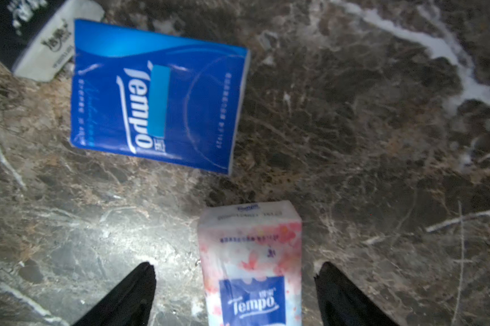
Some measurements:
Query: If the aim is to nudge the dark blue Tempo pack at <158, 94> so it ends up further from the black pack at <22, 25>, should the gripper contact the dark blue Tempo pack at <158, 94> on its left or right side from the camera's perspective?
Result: left
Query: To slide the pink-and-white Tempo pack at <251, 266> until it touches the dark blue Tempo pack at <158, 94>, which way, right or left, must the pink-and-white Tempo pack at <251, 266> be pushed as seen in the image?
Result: left
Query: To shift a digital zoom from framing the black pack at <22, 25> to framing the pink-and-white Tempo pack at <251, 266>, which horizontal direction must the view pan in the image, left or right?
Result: right
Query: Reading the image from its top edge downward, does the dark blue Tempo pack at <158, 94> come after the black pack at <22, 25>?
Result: yes
